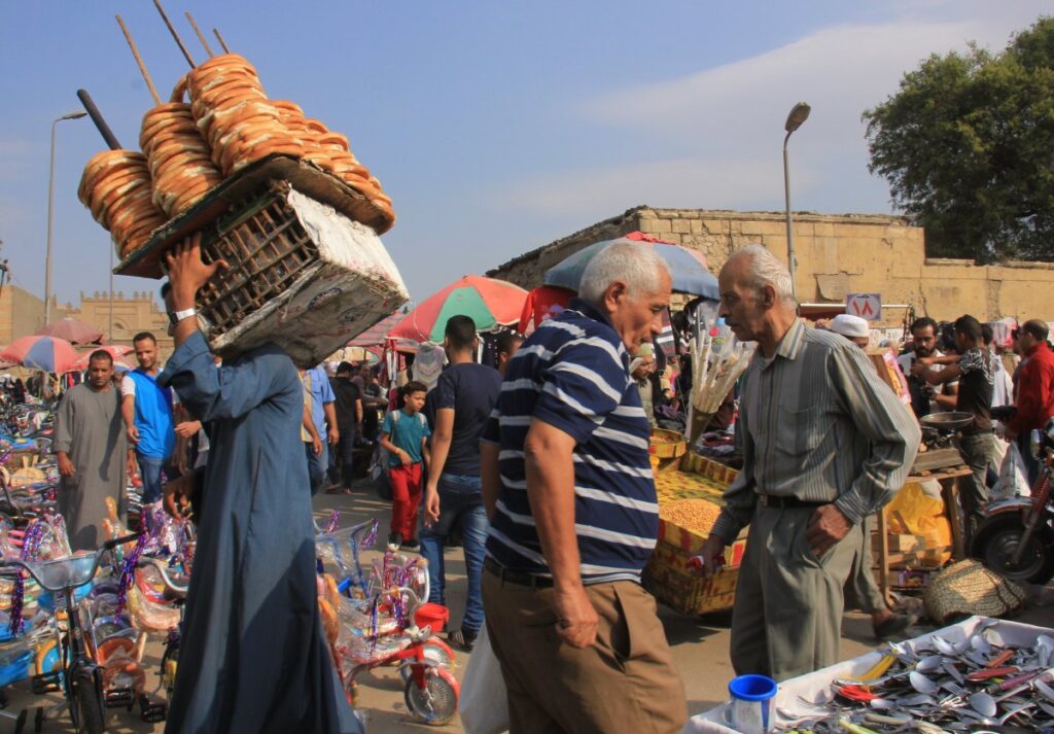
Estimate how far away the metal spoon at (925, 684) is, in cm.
239.5
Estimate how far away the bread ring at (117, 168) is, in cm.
307.8
